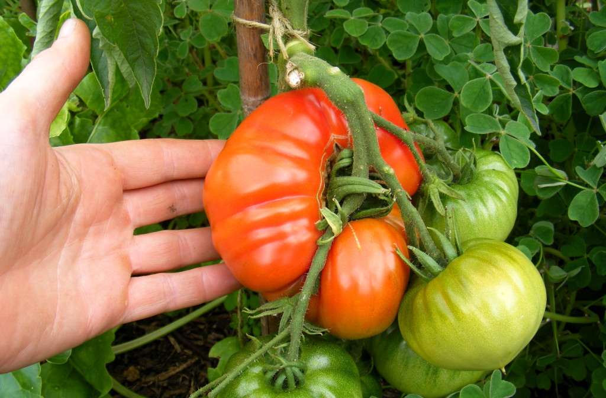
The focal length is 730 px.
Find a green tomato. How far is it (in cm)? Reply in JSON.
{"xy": [476, 308], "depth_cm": 35.4}
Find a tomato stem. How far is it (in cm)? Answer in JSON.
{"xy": [361, 134], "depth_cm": 36.9}
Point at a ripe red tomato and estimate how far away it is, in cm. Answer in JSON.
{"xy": [287, 182], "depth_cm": 37.2}
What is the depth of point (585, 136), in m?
0.495
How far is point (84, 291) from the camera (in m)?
0.441
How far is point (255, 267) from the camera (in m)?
0.375
